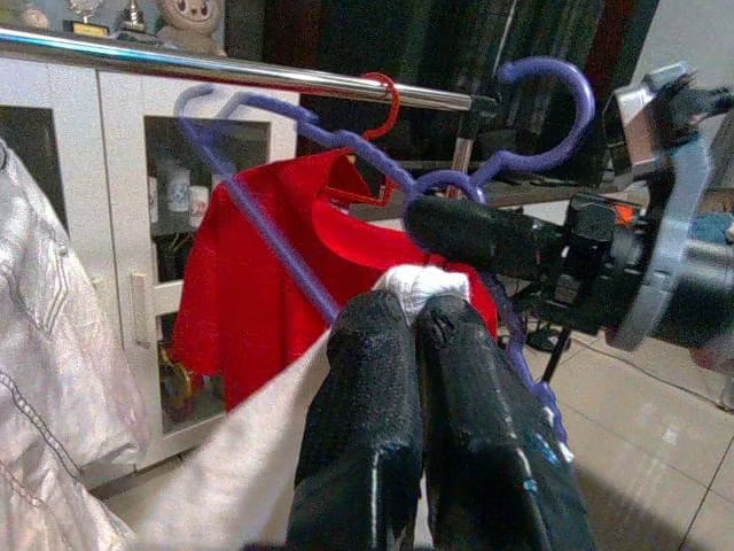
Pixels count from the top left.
Point (410, 498) and point (431, 231): which one is nearer to the camera?
=> Point (410, 498)
Point (187, 403) and point (645, 238): which one is nearer to the camera?
=> Point (645, 238)
Point (569, 266) and point (9, 253): which one is nearer to the camera?
=> Point (569, 266)
What is the distance between the camera and point (651, 121) (inches)? A rough figure will do.
=> 7 inches
What's the as-the-crow-flies distance from point (431, 231) to point (187, 403) (inches)? A rough figure will do.
=> 38 inches
